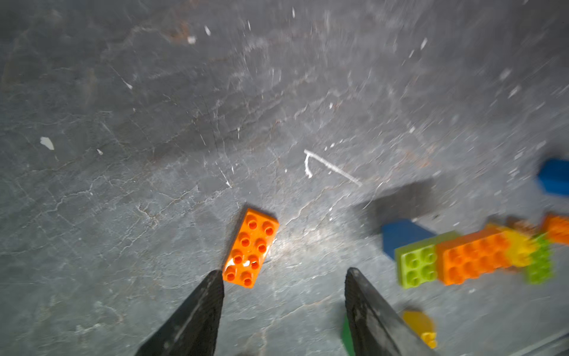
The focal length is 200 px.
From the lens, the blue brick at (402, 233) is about eight inches away.
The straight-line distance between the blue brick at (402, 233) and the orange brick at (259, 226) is six inches.
